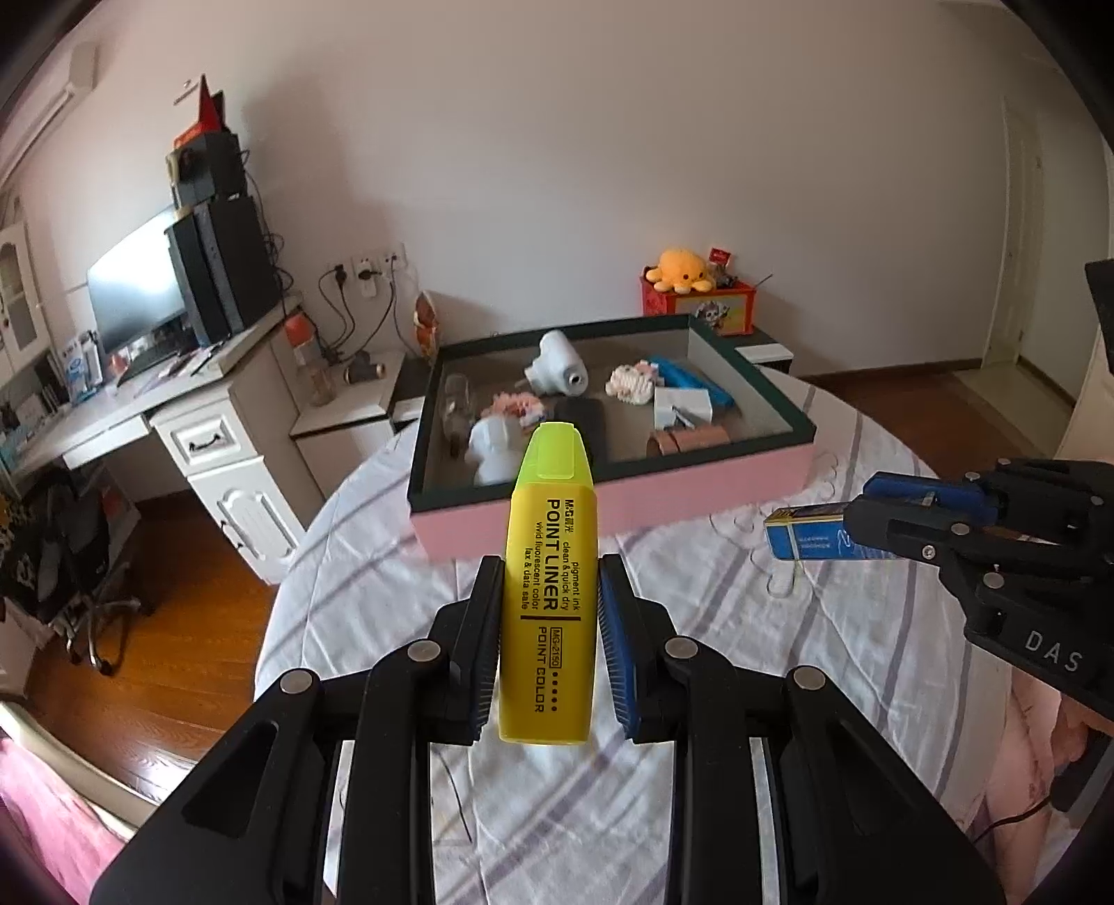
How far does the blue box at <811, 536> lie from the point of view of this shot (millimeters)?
Roughly 143 mm
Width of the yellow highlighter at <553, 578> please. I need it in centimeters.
Roughly 2.5 cm
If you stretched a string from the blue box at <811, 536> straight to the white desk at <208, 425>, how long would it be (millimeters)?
Roughly 1089 mm
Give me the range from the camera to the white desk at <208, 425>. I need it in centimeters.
Roughly 76.7 cm
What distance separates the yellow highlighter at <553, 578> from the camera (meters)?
Roughly 0.107 m
